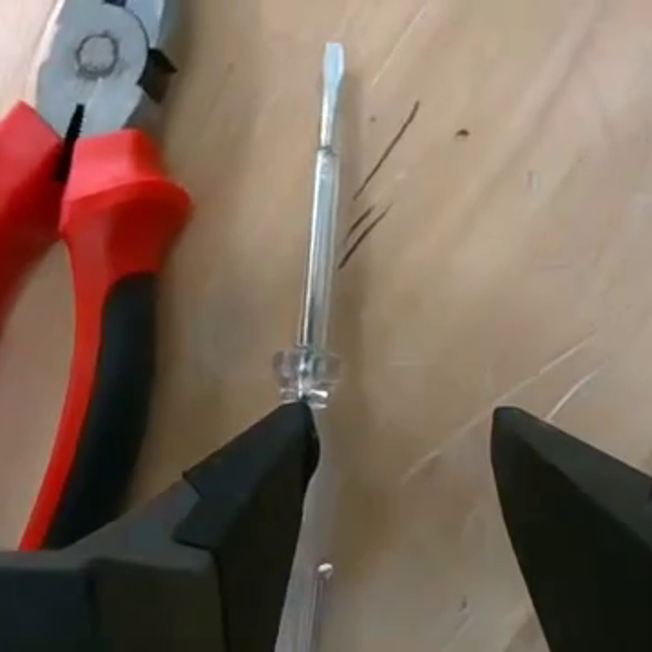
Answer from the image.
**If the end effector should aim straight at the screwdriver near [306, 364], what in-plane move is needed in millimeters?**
17 left / 10 up

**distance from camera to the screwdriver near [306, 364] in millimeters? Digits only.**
115

